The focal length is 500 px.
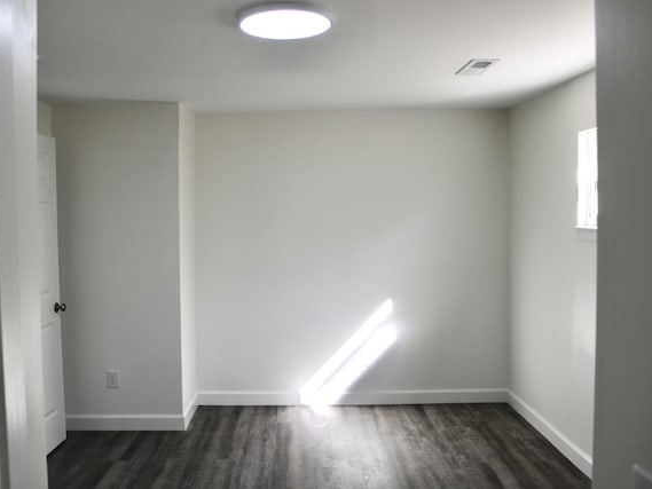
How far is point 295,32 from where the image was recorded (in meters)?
2.11

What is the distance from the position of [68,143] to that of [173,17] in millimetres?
2049

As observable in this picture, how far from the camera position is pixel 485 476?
3.00 m

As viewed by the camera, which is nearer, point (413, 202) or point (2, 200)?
point (2, 200)

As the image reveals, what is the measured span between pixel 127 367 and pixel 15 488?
10.0 feet

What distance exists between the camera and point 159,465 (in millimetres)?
3158

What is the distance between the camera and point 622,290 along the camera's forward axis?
3.15ft

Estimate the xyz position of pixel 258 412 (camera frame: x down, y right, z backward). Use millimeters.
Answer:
(1338, -537, -4005)

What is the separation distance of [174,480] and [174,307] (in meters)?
1.19

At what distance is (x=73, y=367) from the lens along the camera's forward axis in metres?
3.70

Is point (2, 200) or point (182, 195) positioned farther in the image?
point (182, 195)

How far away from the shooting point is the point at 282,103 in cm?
371

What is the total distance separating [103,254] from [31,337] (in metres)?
2.81

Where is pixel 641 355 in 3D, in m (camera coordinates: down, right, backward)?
(0.20, 0.56, -0.91)

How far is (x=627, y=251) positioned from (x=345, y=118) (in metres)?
3.30

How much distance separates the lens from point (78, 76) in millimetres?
2844

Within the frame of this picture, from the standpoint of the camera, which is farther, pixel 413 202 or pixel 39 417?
pixel 413 202

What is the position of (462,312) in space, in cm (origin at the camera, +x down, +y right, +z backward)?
(56, 112, -415)

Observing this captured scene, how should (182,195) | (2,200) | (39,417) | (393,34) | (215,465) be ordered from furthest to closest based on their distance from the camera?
1. (182,195)
2. (215,465)
3. (393,34)
4. (39,417)
5. (2,200)

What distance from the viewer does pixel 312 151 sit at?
4.07 meters

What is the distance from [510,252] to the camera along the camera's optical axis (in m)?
4.12

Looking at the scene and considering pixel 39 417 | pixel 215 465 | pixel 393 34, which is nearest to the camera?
pixel 39 417

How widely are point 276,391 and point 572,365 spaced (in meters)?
2.24
